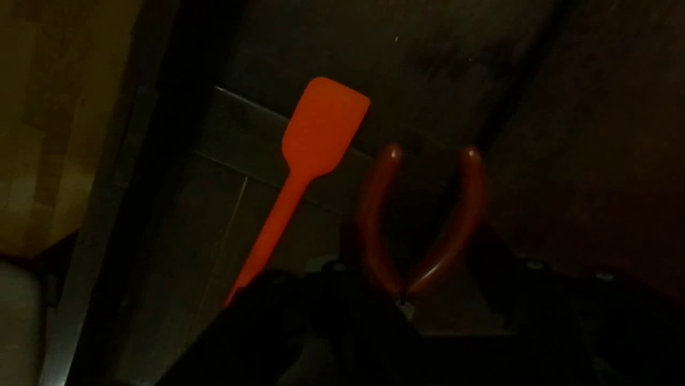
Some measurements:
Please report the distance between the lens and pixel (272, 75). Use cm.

34.4 centimetres

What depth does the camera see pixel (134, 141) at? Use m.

0.278 metres

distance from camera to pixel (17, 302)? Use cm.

66.5 centimetres

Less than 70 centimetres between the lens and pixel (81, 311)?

Yes

